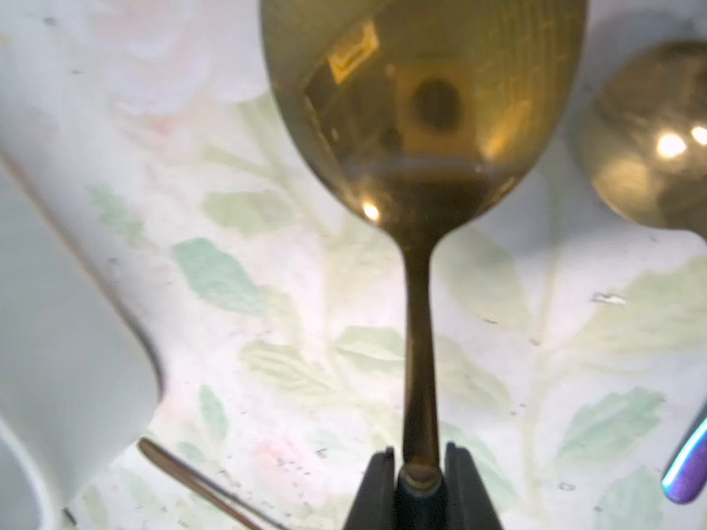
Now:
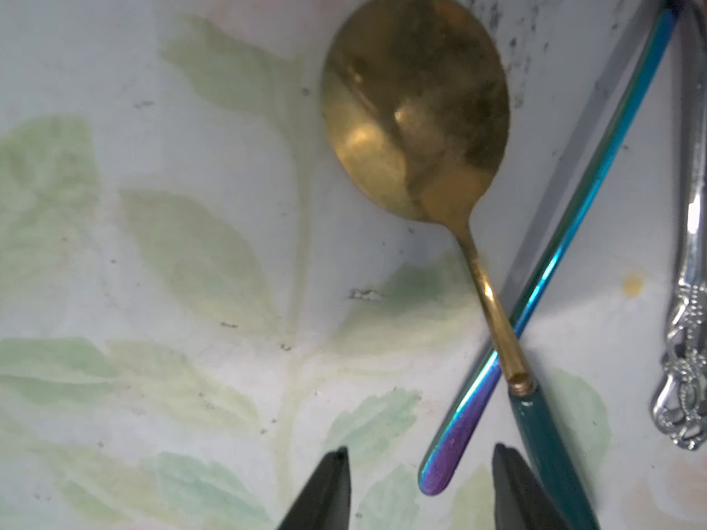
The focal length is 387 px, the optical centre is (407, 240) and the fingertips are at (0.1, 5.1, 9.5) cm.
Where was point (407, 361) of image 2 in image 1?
[650, 363]
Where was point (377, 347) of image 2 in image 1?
[619, 347]
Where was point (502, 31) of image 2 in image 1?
out of view
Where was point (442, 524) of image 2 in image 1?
out of view
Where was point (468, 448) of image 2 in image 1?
out of view
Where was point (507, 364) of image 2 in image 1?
out of view
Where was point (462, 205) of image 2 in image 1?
out of view
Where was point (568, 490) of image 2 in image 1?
out of view
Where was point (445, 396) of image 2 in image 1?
[693, 401]
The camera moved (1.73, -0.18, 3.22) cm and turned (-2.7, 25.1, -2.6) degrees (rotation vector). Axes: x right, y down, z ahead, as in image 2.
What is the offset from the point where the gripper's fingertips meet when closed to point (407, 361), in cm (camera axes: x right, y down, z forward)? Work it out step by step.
Match in image 1: (650, 363)
Lens distortion: small
Corrected for the turn = (650, 363) rotated by (2.7, -25.1, 2.6) degrees = (449, 333)
Shift in x = 449 - 407 = 42 px
Pixels from centre = 449 - 407 = 42 px
Depth = (focal length × move right - pixels from centre × move ahead) / shift = (387 × 1.73 - 42 × 3.22) / 42 = (669.51 - 135.24) / 42 = 534.27 / 42 = 12.7 cm
Right of the camera ≈ 0.0 cm
Down from the camera ≈ 3.7 cm
From the fingertips = (right, down, depth) - fingertips = (0.0, 3.7, 12.7) - (0.1, 5.1, 9.5) = (-0.1, -1.4, 3.2) cm
Between the fingers? no
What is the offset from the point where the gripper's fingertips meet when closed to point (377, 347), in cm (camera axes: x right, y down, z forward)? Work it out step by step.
Match in image 1: (619, 347)
Lens distortion: small
Corrected for the turn = (619, 347) rotated by (2.7, -25.1, 2.6) degrees = (426, 321)
Shift in x = 426 - 377 = 49 px
Pixels from centre = 426 - 407 = 19 px
Depth = (focal length × move right - pixels from centre × move ahead) / shift = (387 × 1.73 - 19 × 3.22) / 49 = (669.51 - 61.18) / 49 = 608.33 / 49 = 12.4 cm
Right of the camera ≈ -0.9 cm
Down from the camera ≈ 3.2 cm
From the fingertips = (right, down, depth) - fingertips = (-0.9, 3.2, 12.4) - (0.1, 5.1, 9.5) = (-1.0, -1.9, 2.9) cm
Between the fingers? no
